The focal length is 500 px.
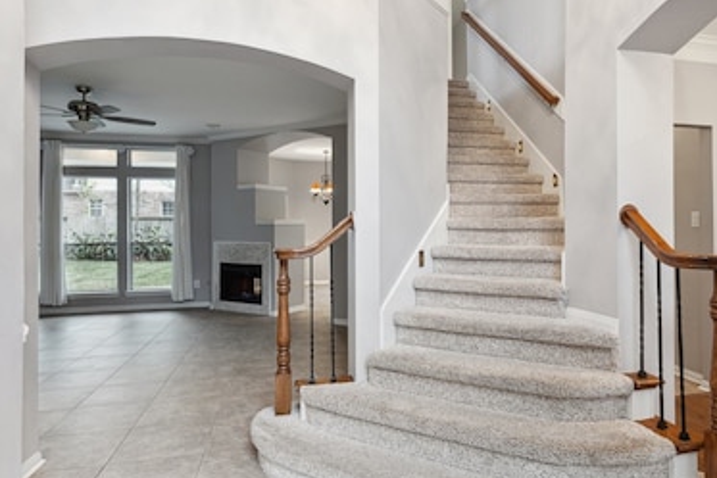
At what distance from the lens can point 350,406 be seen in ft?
8.49

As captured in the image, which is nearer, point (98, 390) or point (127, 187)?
point (98, 390)

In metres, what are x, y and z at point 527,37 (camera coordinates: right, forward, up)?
(1.52, 4.24, 1.79)

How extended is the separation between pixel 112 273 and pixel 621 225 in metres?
7.71

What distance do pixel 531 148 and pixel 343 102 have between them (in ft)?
7.43

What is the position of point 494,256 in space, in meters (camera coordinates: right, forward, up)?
(0.90, 3.16, -0.11)

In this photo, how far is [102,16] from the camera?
260 cm

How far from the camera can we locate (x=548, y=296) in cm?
278

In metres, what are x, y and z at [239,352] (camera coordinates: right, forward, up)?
(-1.14, 5.23, -1.12)

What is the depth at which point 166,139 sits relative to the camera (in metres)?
7.91

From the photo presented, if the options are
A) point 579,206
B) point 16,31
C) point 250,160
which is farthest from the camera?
point 250,160

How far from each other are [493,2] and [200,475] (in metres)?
4.79

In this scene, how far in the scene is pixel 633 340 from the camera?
231 cm

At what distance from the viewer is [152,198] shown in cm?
835

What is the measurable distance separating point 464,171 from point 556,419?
7.16 feet

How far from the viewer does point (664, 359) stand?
2.27 m

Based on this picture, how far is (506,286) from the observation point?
2.92 metres

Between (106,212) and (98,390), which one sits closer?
(98,390)

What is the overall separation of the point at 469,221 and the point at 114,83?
3.66 metres

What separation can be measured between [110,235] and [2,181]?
666cm

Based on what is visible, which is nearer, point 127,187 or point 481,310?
point 481,310

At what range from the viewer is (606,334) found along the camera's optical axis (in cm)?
236

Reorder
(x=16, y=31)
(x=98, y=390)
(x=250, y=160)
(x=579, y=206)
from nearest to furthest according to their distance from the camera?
1. (x=16, y=31)
2. (x=579, y=206)
3. (x=98, y=390)
4. (x=250, y=160)
